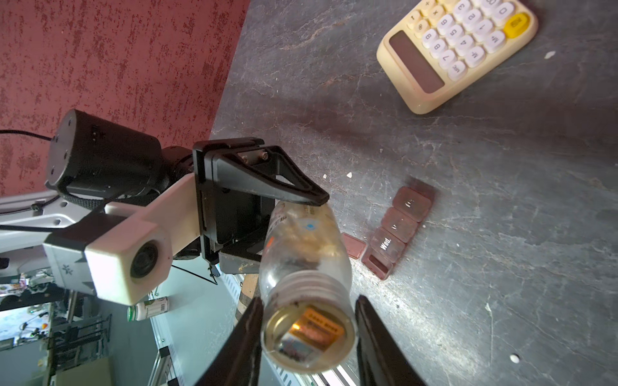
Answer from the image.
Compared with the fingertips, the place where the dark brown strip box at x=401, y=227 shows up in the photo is higher.
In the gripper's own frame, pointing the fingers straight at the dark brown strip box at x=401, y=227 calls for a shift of 12.1 centimeters right and 7.4 centimeters down.
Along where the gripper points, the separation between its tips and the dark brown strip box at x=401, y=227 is 15.6 centimeters.
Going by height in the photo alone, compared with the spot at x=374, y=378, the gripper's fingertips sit higher.
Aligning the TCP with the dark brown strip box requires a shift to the right.
